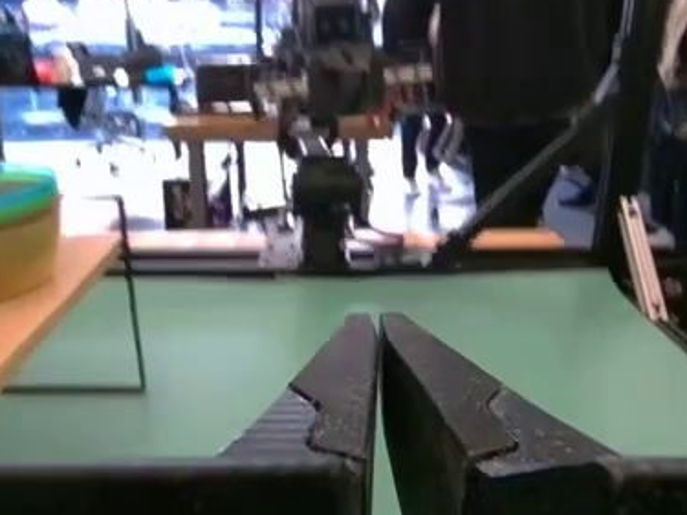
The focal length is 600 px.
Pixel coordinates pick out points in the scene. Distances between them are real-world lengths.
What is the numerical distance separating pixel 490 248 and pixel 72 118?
3.858 m

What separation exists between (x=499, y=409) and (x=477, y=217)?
2.319 ft

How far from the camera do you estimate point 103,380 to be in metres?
0.547

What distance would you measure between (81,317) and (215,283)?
166 millimetres

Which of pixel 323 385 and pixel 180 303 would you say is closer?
pixel 323 385

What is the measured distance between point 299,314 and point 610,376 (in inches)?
12.65

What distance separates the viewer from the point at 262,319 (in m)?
0.664

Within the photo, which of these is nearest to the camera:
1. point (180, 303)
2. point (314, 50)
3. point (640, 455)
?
point (640, 455)

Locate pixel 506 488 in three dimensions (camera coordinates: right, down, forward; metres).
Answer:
(0.014, 0.020, 0.053)

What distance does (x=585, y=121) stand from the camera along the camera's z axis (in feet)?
2.322

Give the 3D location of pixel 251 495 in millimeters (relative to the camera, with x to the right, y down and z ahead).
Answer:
(-5, 14, 36)

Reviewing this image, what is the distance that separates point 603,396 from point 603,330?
0.422 feet

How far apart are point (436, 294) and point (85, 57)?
3842 millimetres

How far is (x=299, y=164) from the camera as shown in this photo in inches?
27.95

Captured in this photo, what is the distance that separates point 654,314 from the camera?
0.673 meters

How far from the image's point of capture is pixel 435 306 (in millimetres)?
694

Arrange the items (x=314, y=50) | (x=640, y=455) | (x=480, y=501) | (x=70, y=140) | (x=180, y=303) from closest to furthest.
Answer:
(x=480, y=501) → (x=640, y=455) → (x=314, y=50) → (x=180, y=303) → (x=70, y=140)

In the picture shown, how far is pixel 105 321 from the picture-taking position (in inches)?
25.82

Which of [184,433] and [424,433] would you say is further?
[184,433]

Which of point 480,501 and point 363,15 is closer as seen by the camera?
point 480,501

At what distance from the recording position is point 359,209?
0.772 meters

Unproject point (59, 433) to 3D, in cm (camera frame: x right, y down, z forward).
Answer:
(-23.1, 14.3, 47.6)

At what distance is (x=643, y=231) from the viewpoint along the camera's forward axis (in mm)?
718
